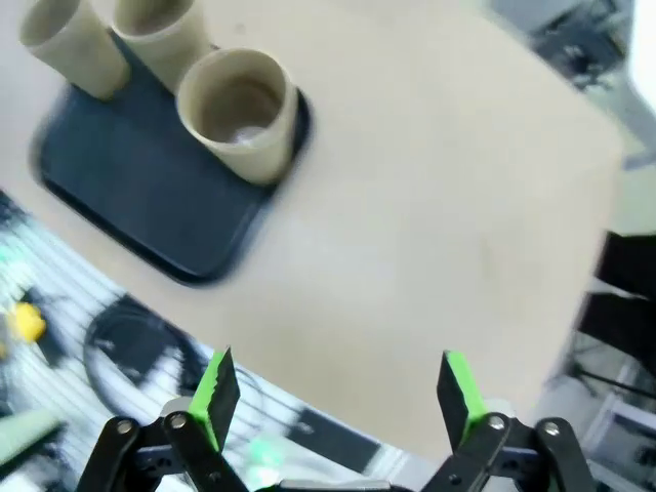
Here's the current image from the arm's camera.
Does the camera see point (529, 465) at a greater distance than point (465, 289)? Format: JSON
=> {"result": false}
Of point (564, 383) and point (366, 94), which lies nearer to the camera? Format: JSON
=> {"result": "point (366, 94)"}
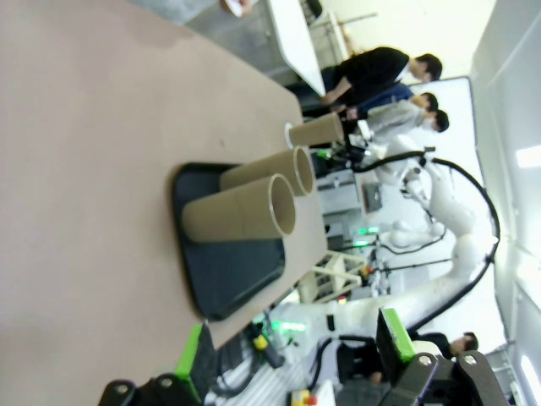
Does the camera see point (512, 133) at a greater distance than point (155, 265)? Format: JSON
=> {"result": true}
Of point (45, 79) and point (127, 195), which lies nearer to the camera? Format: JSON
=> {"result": "point (45, 79)"}
